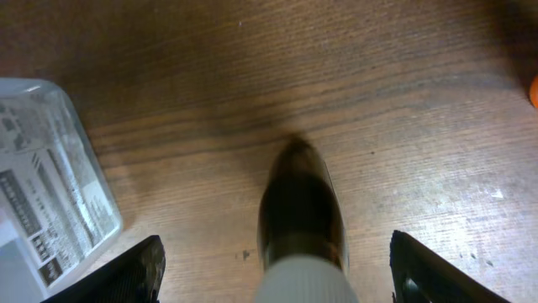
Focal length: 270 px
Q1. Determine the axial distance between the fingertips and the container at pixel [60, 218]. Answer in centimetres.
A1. 4.1 cm

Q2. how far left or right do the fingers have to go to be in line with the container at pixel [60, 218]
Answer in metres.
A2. left 0.108 m

